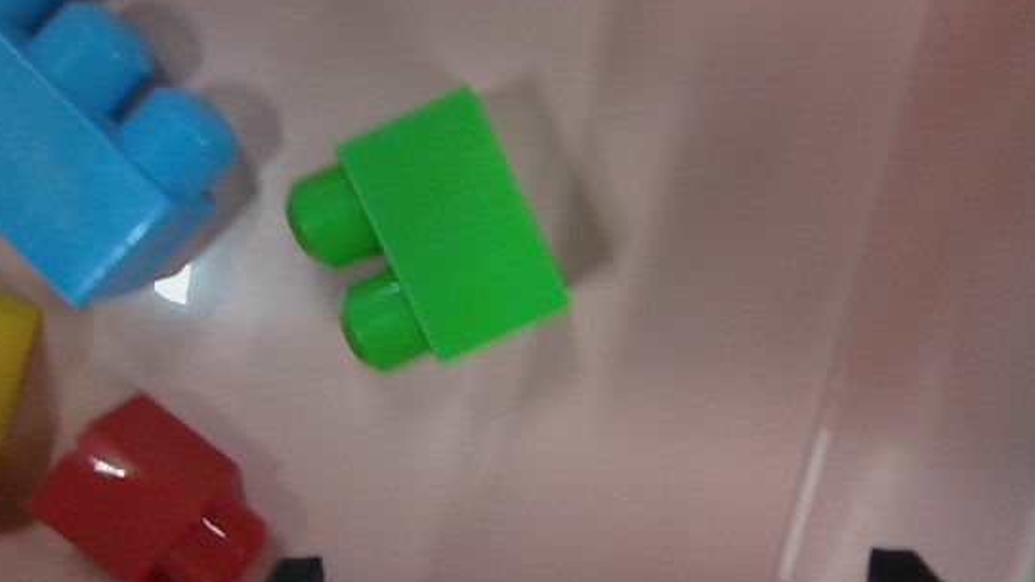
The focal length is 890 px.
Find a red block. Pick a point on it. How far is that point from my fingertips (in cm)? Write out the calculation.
Where the fingertips would meet: at (590, 575), depth: about 16.0 cm
Red block: at (142, 495), depth: about 23.8 cm
Ahead = object depth - fingertip depth = 23.8 - 16.0 = 7.8 cm
Right of the fingertips: about -11.4 cm
Down from the fingertips: about 0.7 cm
Total distance = sqrt(ahead^2 + right^2 + down^2) = sqrt(7.8^2 + (-11.4)^2 + 0.7^2) = 13.8 cm
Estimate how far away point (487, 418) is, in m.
0.27
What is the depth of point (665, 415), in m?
0.26
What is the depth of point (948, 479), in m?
0.19
